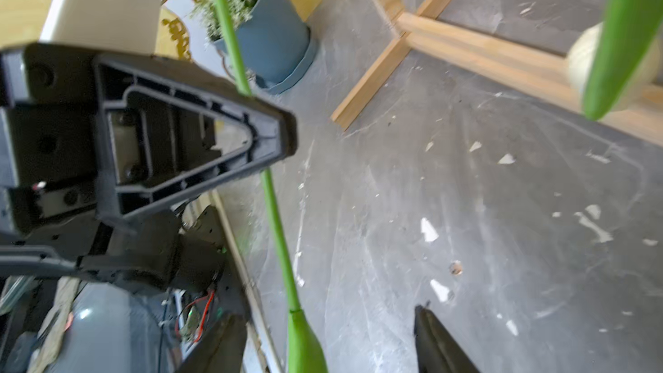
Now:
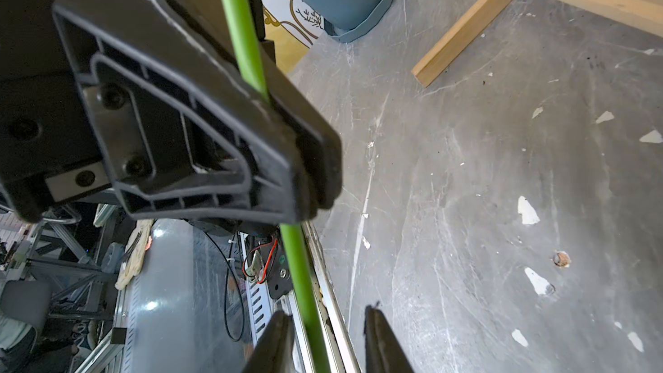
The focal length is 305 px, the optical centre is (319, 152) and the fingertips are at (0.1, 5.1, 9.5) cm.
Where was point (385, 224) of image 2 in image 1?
[316, 259]
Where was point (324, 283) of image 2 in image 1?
[262, 330]
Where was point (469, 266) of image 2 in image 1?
[388, 287]
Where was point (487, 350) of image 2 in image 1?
[407, 363]
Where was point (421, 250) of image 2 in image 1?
[348, 279]
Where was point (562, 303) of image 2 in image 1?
[459, 306]
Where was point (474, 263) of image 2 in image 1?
[392, 283]
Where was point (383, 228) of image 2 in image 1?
[315, 263]
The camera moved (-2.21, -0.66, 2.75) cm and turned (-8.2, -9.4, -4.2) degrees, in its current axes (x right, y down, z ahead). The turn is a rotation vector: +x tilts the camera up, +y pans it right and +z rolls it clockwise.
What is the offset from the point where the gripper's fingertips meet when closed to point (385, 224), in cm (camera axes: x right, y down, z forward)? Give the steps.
In image 1: (316, 259)
Lens distortion: small
With the camera's turn undone = (316, 259) rotated by (8.2, 9.4, 4.2) degrees = (360, 214)
Disparity in x = 360 - 385 = -25 px
Pixels from centre = 360 - 319 = 41 px
Depth = (focal length · move right - pixels from centre · move ahead) / disparity = (305 · (-2.21) - 41 · 2.75) / (-25) = (-674.05 - 112.75) / (-25) = -786.8 / (-25) = 31.5 cm
Right of the camera ≈ 6.8 cm
Down from the camera ≈ 7.0 cm
Offset = (right, down, depth) - fingertips = (6.8, 7.0, 31.5) - (0.1, 5.1, 9.5) = (6.7, 1.9, 22.0) cm
Between the fingers? no
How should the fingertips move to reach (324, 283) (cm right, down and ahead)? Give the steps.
In image 1: (262, 330)
Lens distortion: small
With the camera's turn undone = (262, 330) rotated by (8.2, 9.4, 4.2) degrees = (305, 271)
Disparity in x = 305 - 324 = -19 px
Pixels from centre = 305 - 319 = -14 px
Depth = (focal length · move right - pixels from centre · move ahead) / disparity = (305 · (-2.21) - (-14) · 2.75) / (-19) = (-674.05 - (-38.5)) / (-19) = -635.55 / (-19) = 33.4 cm
Right of the camera ≈ 0.5 cm
Down from the camera ≈ 13.5 cm
Offset = (right, down, depth) - fingertips = (0.5, 13.5, 33.4) - (0.1, 5.1, 9.5) = (0.4, 8.4, 23.9) cm
Between the fingers? no
